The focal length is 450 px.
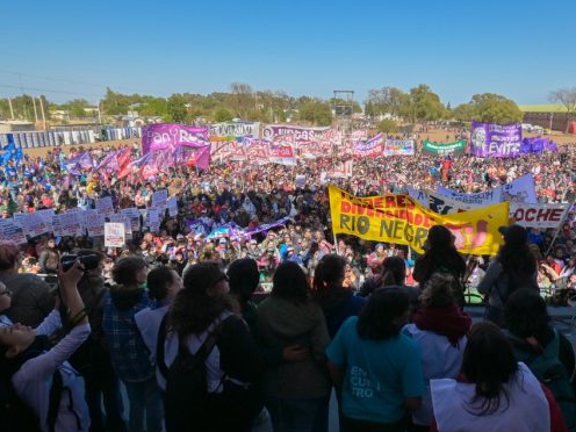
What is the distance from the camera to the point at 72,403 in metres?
2.20

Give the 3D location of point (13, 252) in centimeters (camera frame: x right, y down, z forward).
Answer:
(-181, 24, 326)

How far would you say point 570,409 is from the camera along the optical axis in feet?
5.78

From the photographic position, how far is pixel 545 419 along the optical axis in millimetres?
1465

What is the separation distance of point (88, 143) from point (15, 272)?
176 feet

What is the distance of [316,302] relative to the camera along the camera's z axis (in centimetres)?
236

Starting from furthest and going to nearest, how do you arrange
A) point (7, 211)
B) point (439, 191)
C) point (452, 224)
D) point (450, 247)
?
point (7, 211) > point (439, 191) > point (452, 224) > point (450, 247)

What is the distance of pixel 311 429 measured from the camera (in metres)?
2.52

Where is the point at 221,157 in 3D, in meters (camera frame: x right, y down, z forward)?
(-3.01, -2.72, 21.32)

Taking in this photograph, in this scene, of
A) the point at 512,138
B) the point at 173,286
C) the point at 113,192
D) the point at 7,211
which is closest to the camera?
the point at 173,286

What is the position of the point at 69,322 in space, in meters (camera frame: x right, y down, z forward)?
(-0.98, 0.48, 2.20)

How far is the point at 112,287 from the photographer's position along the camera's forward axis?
9.06 ft

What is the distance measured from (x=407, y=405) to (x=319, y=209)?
11.9 m

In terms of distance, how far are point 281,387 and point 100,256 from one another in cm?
131

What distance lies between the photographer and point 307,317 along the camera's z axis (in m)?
2.24

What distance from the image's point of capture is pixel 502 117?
6962cm

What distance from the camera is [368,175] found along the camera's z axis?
20.9 metres

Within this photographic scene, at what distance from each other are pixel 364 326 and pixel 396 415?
463mm

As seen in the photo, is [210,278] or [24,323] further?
[24,323]

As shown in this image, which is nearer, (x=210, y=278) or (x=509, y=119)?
(x=210, y=278)

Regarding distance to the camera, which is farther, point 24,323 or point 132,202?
point 132,202

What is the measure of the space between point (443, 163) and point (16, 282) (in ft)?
72.7

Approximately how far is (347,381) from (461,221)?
5513mm
